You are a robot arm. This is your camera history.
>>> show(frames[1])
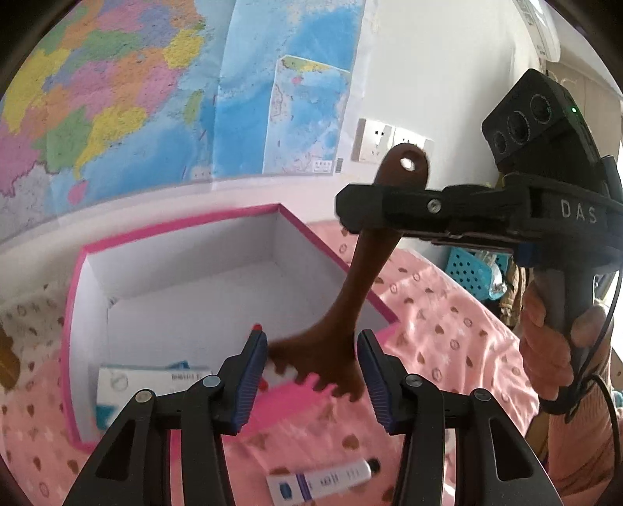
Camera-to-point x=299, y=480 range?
156 mm

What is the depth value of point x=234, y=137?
273 mm

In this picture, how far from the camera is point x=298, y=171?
360 mm

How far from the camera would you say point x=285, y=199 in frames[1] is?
381 mm

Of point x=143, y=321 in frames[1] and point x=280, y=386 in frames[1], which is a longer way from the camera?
point x=143, y=321 in frames[1]

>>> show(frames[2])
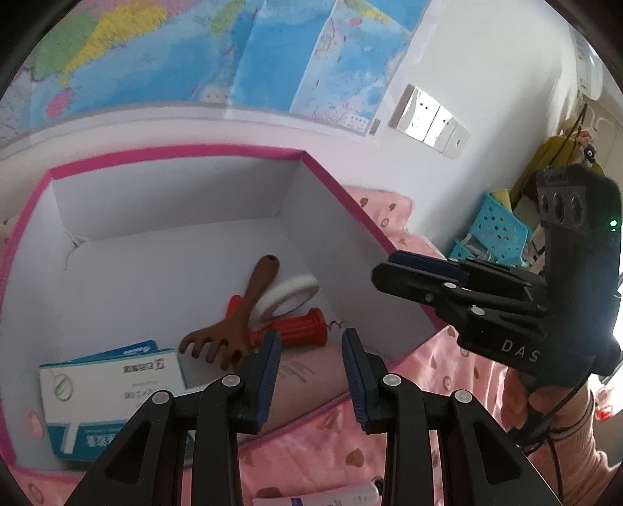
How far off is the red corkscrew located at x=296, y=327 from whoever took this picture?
205 mm

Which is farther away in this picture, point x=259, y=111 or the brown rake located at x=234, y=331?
point x=259, y=111

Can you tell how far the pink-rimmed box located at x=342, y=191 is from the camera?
222 mm

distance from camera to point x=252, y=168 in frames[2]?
243 mm

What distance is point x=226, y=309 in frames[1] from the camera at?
310 mm

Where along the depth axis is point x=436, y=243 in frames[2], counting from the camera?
746 mm

